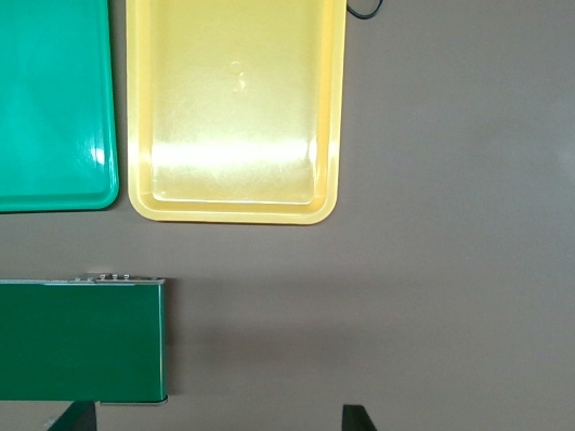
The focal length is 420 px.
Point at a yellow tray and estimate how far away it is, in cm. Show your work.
Pixel: (234, 109)
Opposite edges: (127, 112), (340, 112)
Apparent size = 340 - 127 = 213 px
True size ≈ 26.5 cm
Depth = focal length * true size / apparent size = 420 * 26.5 / 213 = 52.3 cm
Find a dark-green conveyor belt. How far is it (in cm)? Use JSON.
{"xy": [30, 340], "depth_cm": 51.1}
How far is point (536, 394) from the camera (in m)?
0.597
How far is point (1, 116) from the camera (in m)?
0.543
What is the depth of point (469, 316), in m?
0.582
